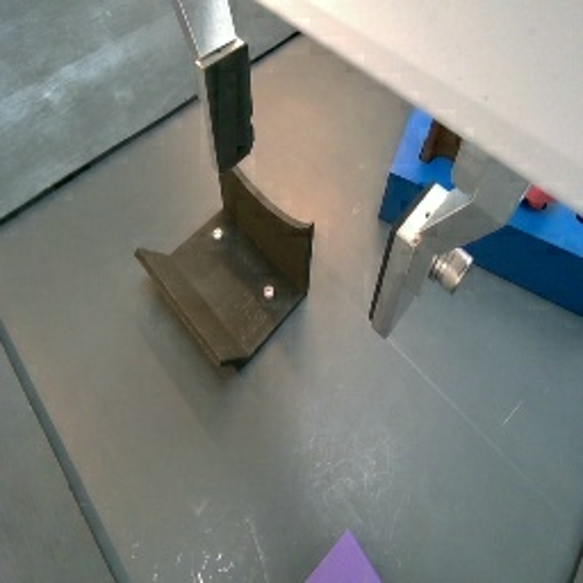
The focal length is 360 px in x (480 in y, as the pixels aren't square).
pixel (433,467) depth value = 0.275 metres
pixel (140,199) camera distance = 0.395 metres
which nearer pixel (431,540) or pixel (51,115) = pixel (431,540)
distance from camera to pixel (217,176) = 0.413 metres
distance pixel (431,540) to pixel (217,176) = 0.338 metres
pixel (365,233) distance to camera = 0.378 metres
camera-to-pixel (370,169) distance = 0.422 metres
